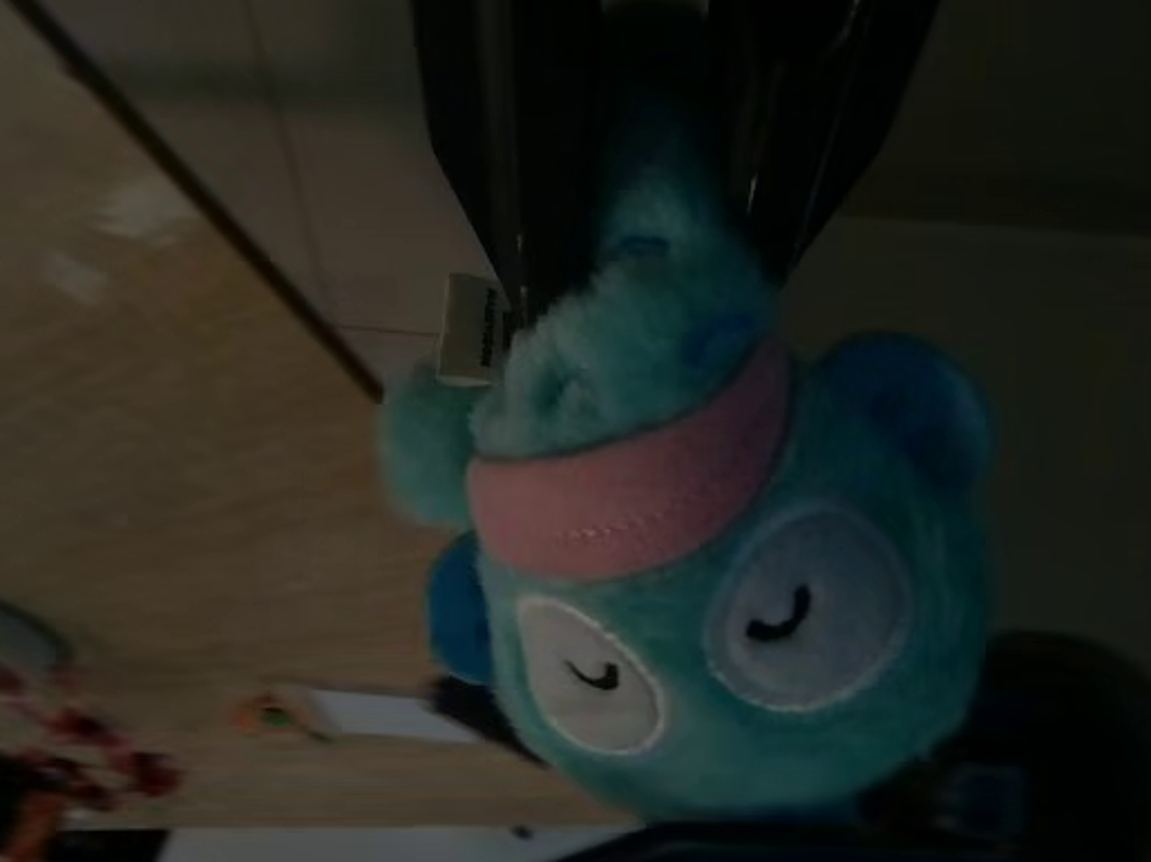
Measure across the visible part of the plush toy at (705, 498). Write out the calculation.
Actual size ≈ 5.7 cm
Edges: (501, 706), (863, 338)
Size in pixels = √((863 − 501)² + (706 − 338)²) = 516 px
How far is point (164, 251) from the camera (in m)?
0.26
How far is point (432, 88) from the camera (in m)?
0.07
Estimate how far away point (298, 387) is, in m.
0.29
